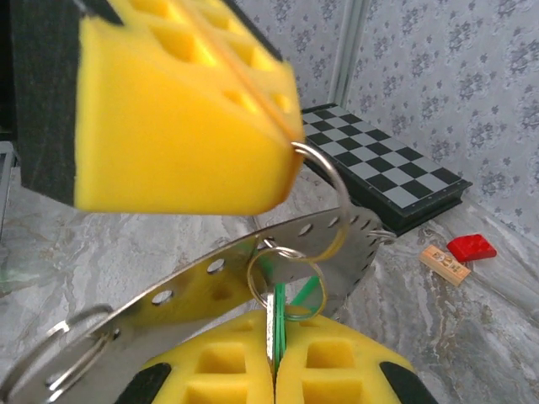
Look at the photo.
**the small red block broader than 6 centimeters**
no

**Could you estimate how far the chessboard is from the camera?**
roughly 54 centimeters

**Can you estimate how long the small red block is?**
roughly 6 centimeters

